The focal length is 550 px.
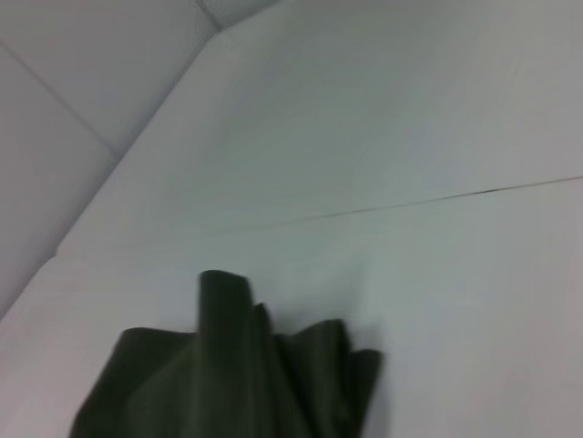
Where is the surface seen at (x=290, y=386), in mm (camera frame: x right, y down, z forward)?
(-4, 111, 374)

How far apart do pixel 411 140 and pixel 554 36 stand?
15.0cm

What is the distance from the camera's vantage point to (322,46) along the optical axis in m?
0.787

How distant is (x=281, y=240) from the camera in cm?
51.6

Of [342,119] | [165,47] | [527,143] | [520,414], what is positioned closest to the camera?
[520,414]

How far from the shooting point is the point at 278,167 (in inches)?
24.34

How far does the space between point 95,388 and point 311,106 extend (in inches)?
15.62

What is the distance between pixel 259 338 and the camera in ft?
1.351

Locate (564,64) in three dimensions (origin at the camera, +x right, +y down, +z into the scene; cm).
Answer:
(21.7, -12.7, 45.2)

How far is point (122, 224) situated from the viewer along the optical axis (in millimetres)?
782

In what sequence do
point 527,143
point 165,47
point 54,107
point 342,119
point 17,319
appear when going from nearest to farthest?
1. point 527,143
2. point 342,119
3. point 17,319
4. point 54,107
5. point 165,47

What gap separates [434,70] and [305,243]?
229 mm

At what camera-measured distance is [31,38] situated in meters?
0.898

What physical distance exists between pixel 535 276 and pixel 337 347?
0.436 feet

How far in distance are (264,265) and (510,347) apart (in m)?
0.246

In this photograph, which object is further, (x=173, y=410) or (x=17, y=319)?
(x=17, y=319)

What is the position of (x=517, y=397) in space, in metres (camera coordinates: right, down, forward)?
(0.115, 0.091, 0.290)

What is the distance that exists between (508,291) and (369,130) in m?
0.265

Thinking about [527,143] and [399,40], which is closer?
[527,143]

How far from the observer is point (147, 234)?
2.324 feet

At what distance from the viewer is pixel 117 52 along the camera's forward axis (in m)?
1.014

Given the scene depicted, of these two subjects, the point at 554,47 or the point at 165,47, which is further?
the point at 165,47

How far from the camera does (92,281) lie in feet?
2.333
